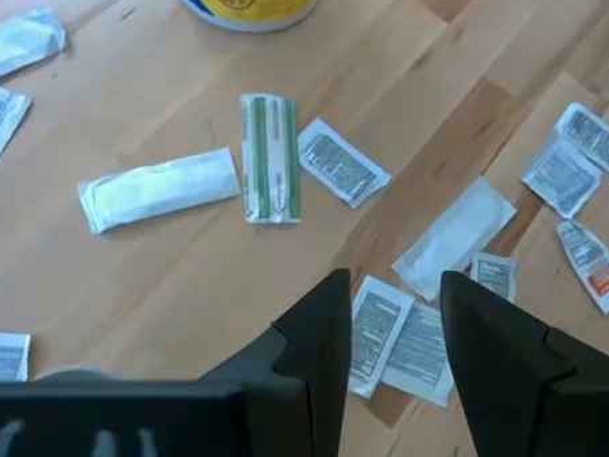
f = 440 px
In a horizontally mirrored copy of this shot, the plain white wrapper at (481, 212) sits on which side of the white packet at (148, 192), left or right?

left

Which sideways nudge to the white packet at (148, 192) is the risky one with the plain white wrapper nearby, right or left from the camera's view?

right

